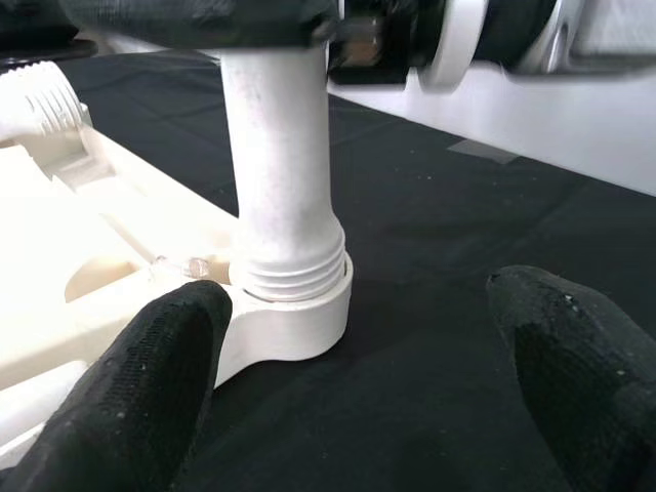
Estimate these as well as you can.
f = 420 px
How far back from the lens is the spot at pixel 182,331? In cm, please. No need to be exact. Tell me briefly.

7 cm from the camera.

The spot at pixel 501,296 and the spot at pixel 114,183: which of them is farther from the lens? Tell me briefly.

That's the spot at pixel 114,183.

What distance separates the spot at pixel 101,170 from the camera? In cm, please. No need to be exact. Tell me briefly.

32 cm from the camera.

What is the Euclidean distance between the spot at pixel 598,53 and the spot at pixel 114,183? In cm, please. No need to be exact. Tell me briefly.

Looks like 30 cm.

Compared with the spot at pixel 598,53, is the spot at pixel 258,330 closer to the camera?

No.

distance from camera to the spot at pixel 334,466? In cm, please. No need to be exact. Tell me briefly.

Maybe 15 cm.

Tell me how far it is between the spot at pixel 182,331 and the spot at pixel 501,296. In cm, please. No need to be exact. Tell me briefly.

Straight line: 7 cm.

